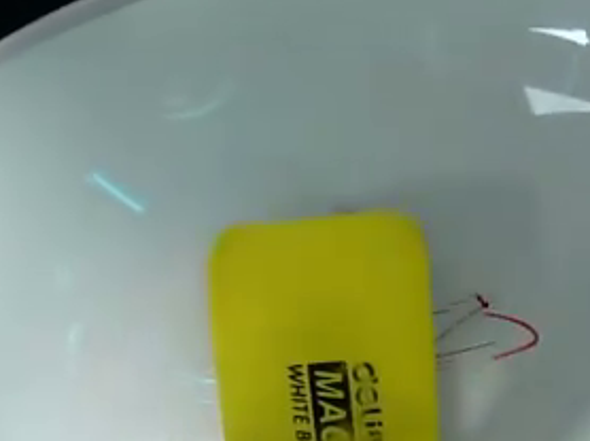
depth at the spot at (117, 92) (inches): 5.8
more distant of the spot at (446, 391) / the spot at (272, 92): spot at (272, 92)
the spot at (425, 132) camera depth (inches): 5.1
